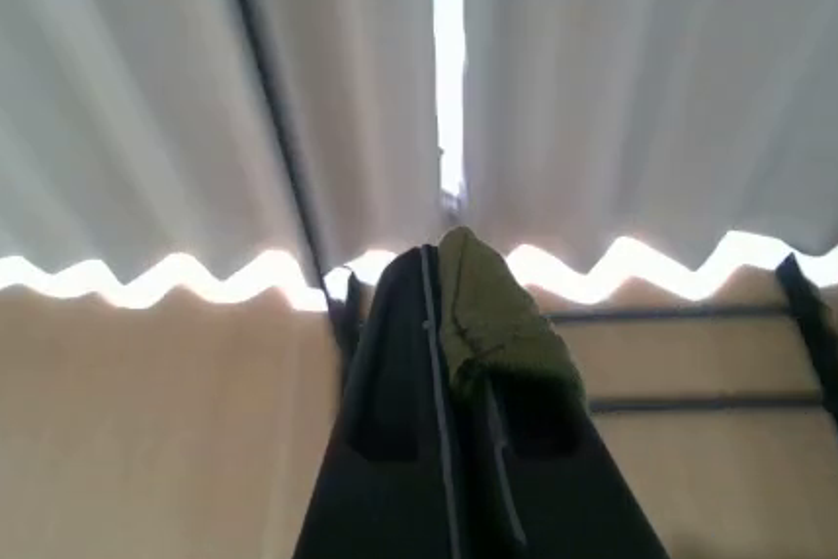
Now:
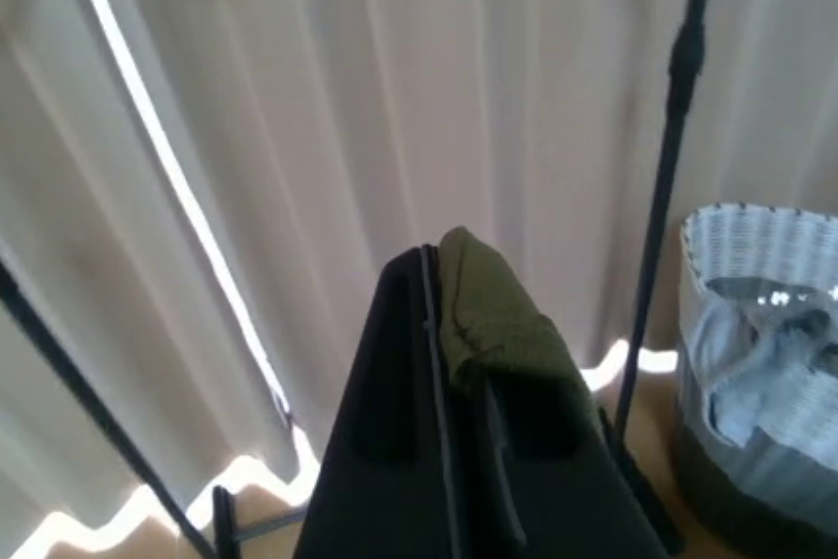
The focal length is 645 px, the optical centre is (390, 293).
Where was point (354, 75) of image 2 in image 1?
out of view
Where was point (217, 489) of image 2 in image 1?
[352, 274]
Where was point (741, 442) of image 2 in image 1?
out of view
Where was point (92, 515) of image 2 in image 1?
[220, 264]
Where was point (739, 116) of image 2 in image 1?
out of view
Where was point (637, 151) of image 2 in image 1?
out of view
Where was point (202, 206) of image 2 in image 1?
out of view
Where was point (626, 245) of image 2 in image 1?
out of view
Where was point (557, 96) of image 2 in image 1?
out of view
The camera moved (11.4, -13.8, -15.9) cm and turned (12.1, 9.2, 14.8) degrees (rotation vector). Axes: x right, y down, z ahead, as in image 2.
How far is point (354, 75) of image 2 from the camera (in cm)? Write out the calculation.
Same point in image 1: out of view, so can't triangulate
Depth ≈ 76.3 cm
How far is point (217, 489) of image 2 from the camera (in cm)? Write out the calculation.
Same point in image 1: (352, 274)
Lens distortion: small
With the camera's turn undone = (352, 274) rotated by (-12.1, -9.2, -14.8) degrees = (260, 436)
Shift in y = 436 − 489 = -53 px
Pixels from centre = 436 − 293 = 143 px
Depth = (focal length × move down − pixels from centre × move ahead) ÷ shift = (645 × (-13.8) − 143 × (-15.9)) ÷ (-53) = (-8901 − (-2273.7)) ÷ (-53) = -6627.3 ÷ (-53) = 125.0 cm
